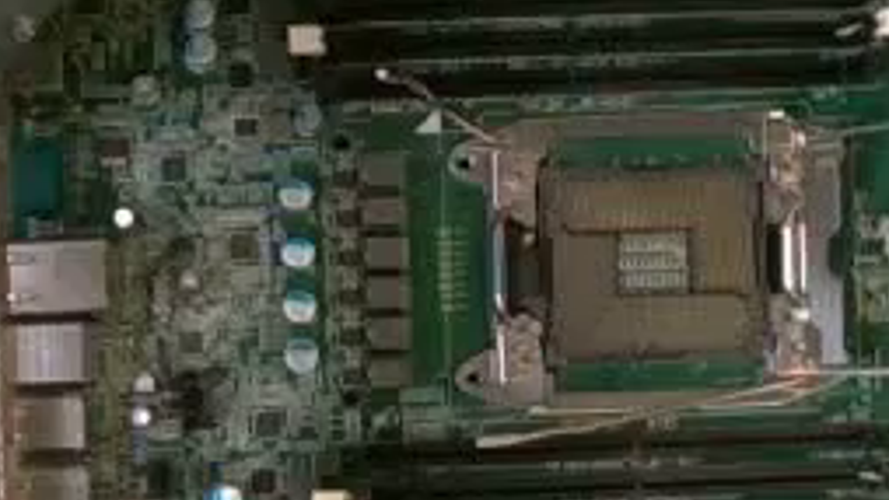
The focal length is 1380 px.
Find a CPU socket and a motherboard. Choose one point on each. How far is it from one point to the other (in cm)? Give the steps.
CPU socket: at (652, 243), depth ≈ 35.4 cm
Motherboard: at (621, 358), depth ≈ 35.3 cm
Offset across the image ≈ 3.1 cm
Depth offset = 35.4 − 35.3 = 0.1 cm
Distance = √(offset across the image² + depth offset²) = √(3.1² + 0.1²) = 3.1 cm
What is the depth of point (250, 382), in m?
0.36
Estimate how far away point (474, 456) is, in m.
0.35
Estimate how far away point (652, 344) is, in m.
0.35
